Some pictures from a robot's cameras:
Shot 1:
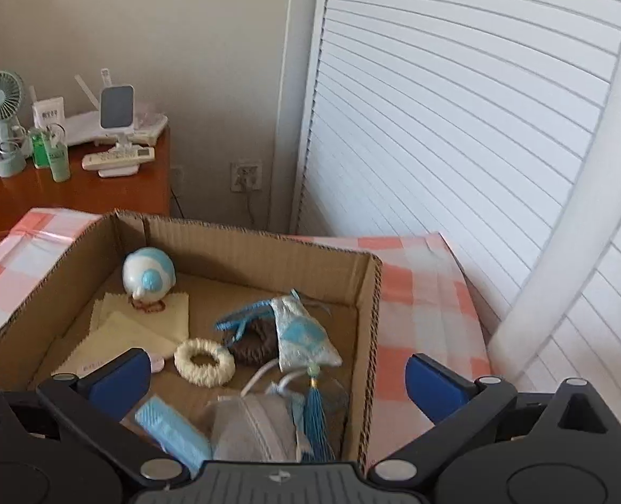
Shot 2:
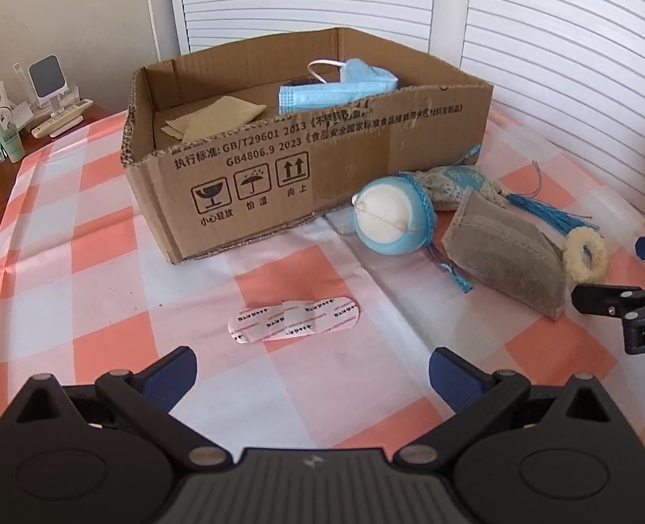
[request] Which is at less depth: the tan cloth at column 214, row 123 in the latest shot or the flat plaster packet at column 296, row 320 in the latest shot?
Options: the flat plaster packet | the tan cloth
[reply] the flat plaster packet
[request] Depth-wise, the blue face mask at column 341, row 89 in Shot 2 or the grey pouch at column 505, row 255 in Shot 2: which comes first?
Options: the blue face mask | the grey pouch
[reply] the grey pouch
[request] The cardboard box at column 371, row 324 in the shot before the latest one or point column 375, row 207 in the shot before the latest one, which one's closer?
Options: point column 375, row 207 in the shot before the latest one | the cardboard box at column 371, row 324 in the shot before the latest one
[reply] the cardboard box at column 371, row 324 in the shot before the latest one
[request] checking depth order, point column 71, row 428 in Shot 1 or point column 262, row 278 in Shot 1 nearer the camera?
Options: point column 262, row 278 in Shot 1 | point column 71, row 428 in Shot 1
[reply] point column 71, row 428 in Shot 1
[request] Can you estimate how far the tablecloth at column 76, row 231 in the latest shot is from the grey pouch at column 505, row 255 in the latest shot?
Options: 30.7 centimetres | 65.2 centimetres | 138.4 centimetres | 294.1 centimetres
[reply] 30.7 centimetres
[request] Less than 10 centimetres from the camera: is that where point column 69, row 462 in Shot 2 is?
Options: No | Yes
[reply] Yes
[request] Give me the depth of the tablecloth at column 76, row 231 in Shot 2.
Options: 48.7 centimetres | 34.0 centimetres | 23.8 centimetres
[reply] 23.8 centimetres
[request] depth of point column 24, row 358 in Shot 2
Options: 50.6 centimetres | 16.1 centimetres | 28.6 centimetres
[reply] 16.1 centimetres
